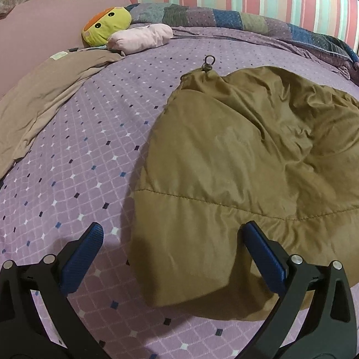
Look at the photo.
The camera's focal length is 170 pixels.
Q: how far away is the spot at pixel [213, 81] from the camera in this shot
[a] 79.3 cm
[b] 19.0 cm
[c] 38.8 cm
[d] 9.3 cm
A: [b]
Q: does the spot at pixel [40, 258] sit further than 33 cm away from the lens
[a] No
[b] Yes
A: [a]
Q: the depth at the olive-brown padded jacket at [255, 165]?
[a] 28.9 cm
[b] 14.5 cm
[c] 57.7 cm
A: [b]
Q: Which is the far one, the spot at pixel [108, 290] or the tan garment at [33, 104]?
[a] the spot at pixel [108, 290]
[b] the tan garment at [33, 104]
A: [b]
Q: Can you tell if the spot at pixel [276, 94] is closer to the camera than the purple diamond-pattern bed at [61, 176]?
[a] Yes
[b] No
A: [a]
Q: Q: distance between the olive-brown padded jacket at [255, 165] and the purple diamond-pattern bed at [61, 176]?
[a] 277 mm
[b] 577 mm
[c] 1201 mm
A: [a]
